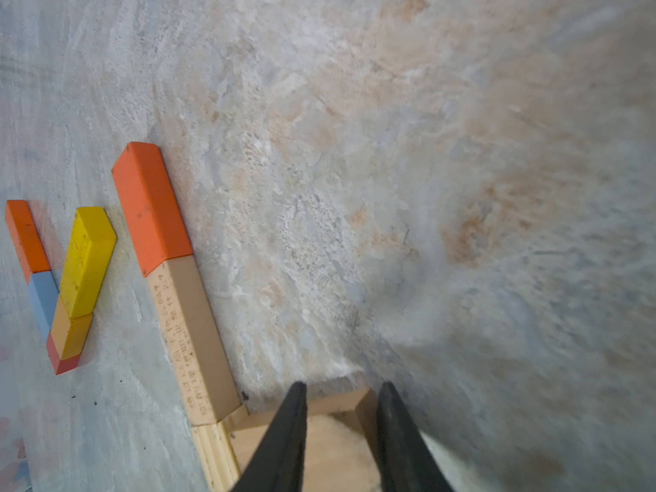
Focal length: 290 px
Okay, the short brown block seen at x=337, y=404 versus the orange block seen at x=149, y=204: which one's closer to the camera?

The short brown block

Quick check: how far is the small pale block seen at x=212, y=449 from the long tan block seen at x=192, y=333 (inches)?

2.0 inches

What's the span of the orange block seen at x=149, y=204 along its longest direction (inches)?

2.4 inches

